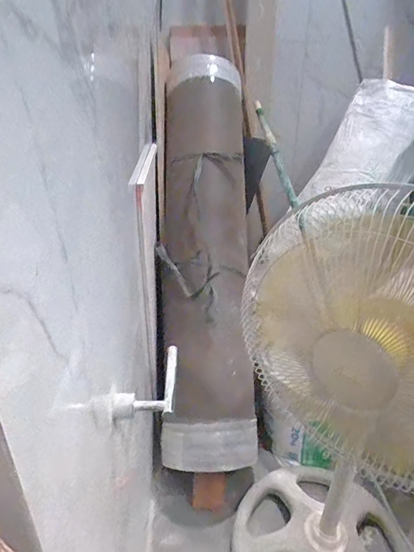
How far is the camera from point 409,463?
58.3 centimetres

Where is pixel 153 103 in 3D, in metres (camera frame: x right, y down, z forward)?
(-0.167, -0.539, 1.221)

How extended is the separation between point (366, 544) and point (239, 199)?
97.7cm

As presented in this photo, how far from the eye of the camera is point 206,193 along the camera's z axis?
3.580 feet

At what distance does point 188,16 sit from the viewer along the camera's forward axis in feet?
4.532

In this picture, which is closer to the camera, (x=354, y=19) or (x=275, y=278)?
(x=275, y=278)

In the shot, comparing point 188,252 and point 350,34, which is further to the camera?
point 350,34

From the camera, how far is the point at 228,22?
1.334 metres

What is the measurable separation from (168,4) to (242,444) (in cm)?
145.4

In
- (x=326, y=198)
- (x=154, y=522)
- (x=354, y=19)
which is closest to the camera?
(x=326, y=198)

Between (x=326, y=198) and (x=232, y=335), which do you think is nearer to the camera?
(x=326, y=198)

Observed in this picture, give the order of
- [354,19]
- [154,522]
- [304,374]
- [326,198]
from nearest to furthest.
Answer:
[326,198], [304,374], [154,522], [354,19]

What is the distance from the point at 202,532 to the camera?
952 millimetres

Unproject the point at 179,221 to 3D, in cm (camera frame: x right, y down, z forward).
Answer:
(-7.9, -15.8, 112.5)

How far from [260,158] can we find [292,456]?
38.09 inches

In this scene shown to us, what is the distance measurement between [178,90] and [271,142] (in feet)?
1.108

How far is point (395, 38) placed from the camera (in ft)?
3.784

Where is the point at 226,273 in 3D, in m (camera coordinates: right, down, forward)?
(0.054, -0.008, 1.061)

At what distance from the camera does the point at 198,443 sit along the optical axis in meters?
1.000

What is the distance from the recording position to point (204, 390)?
103.8 centimetres

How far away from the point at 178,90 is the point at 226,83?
153mm

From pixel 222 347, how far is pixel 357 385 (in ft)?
1.783

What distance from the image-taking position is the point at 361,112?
1.320 meters
